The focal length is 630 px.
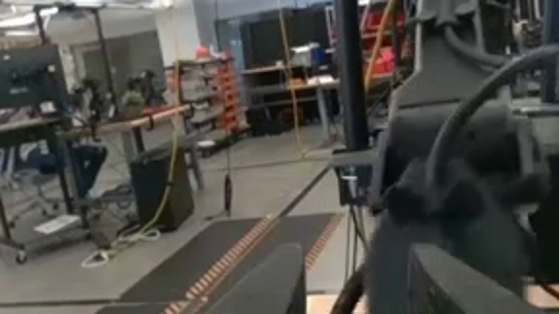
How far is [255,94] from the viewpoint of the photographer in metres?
5.916

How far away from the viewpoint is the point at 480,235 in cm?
23.0

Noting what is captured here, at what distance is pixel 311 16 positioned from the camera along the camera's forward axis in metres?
5.815

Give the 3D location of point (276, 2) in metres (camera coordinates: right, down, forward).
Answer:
(-0.021, -1.415, 5.790)

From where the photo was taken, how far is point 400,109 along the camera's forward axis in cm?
30.1

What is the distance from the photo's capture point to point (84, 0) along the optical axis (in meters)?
5.569

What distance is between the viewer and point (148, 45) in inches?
221.35

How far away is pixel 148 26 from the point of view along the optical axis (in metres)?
5.627

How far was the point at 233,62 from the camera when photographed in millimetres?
5822

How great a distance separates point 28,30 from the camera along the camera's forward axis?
5615mm
